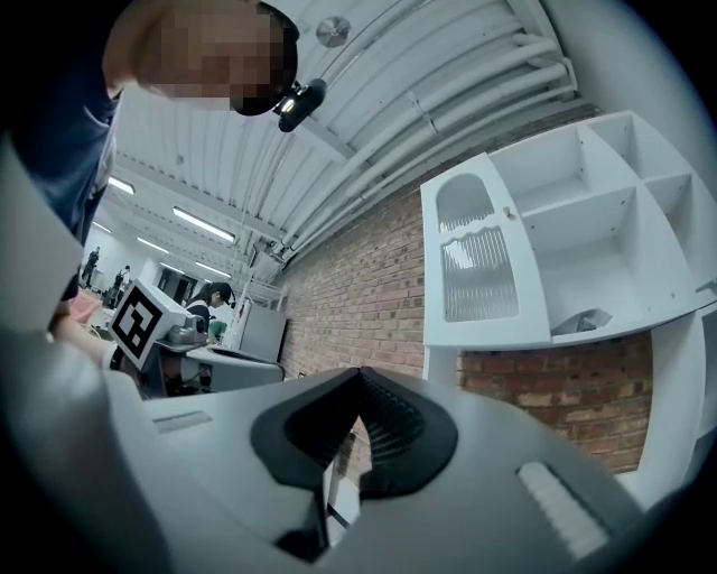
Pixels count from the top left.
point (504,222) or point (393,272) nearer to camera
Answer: point (504,222)
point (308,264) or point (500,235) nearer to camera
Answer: point (500,235)
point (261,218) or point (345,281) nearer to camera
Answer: point (345,281)
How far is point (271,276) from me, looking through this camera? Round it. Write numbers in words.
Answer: four hundred ten centimetres
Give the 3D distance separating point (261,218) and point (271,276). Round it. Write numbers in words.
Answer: one hundred ninety-seven centimetres
